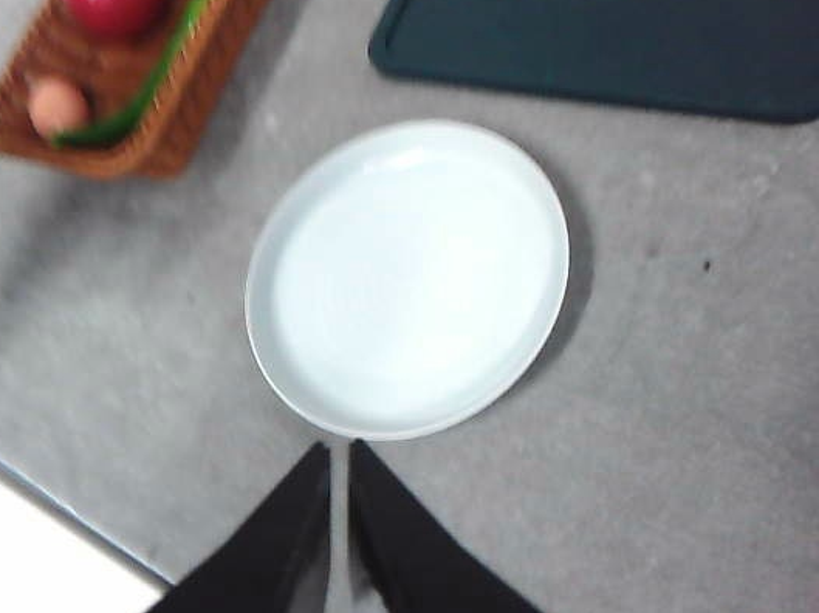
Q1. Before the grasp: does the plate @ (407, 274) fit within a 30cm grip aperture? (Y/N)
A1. Y

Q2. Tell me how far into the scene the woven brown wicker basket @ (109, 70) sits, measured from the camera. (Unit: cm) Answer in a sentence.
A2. The woven brown wicker basket @ (109, 70) sits 57.1cm from the camera.

